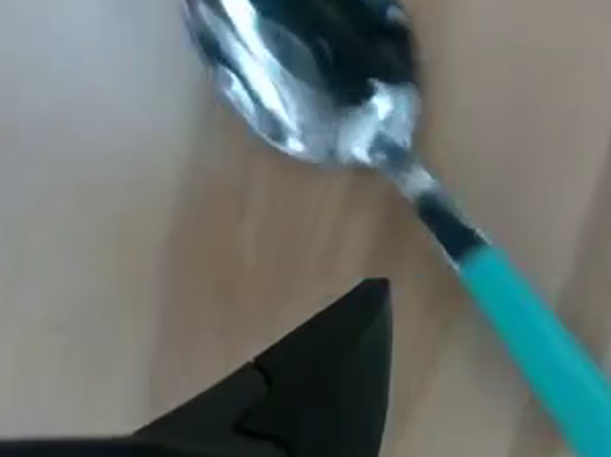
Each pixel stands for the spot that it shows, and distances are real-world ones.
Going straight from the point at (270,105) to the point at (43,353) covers 7.0 cm.
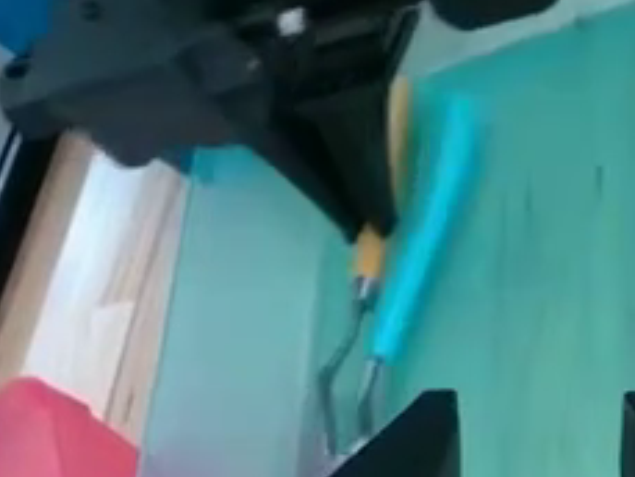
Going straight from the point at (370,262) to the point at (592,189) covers 8.5 cm.
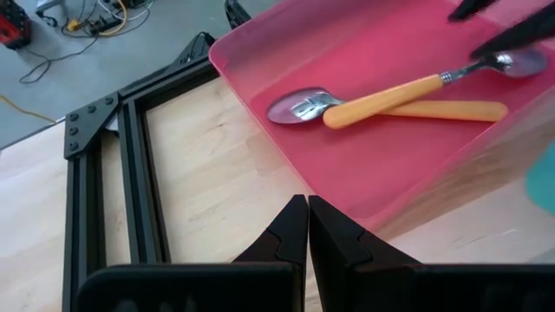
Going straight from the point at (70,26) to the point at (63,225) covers 270.5 cm.
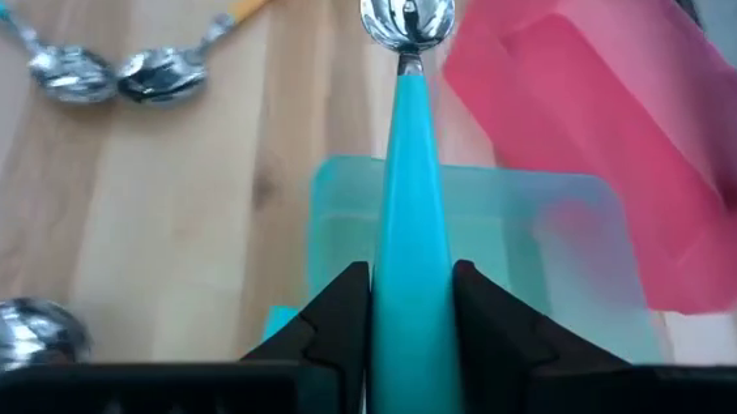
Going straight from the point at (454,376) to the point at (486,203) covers 23.0 cm.
